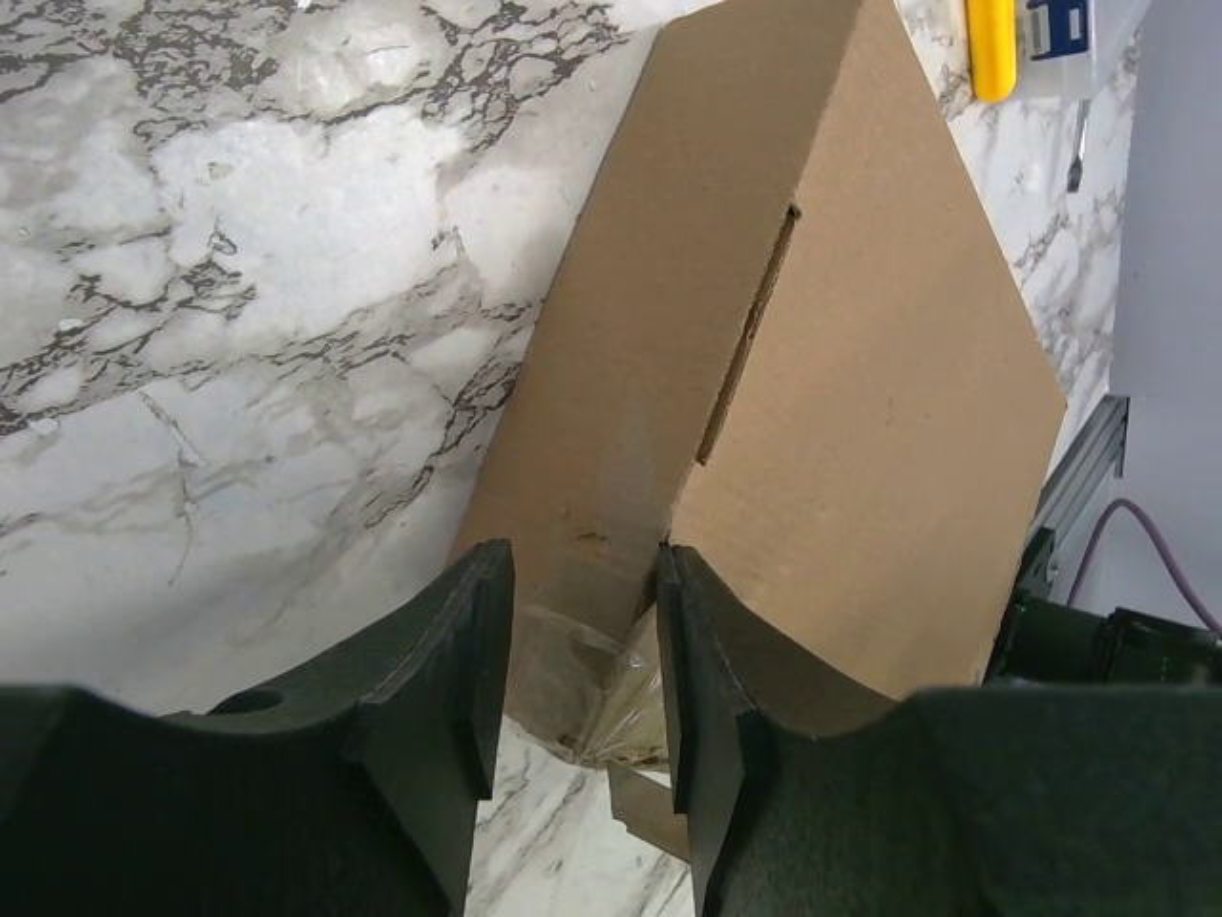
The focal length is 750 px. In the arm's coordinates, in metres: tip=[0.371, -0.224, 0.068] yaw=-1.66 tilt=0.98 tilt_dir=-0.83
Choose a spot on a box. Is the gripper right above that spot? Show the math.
Box: at (787, 373)
Going straight down, the gripper lands at: (439, 513)
Gap right in the picture ~ 0.047 m
Gap up in the picture ~ 0.035 m
Picture right, in the arm's axes = (cos(yaw), sin(yaw)) = (cos(-1.66), sin(-1.66)) = (-0.089, -0.996)
Picture up, in the arm's axes = (-sin(yaw), cos(yaw)) = (0.996, -0.089)
Move = gap right * picture right + gap up * picture up = 0.047 * (-0.089, -0.996) + 0.035 * (0.996, -0.089) = (0.031, -0.050) m
Goal = tip + move = (0.371, -0.224) + (0.031, -0.050) = (0.402, -0.274) m
Distance to move = sqrt(0.031**2 + (-0.050)**2) = 0.059 m
Lined up (within 0.02 m)? 0.059 >= 0.02, so no
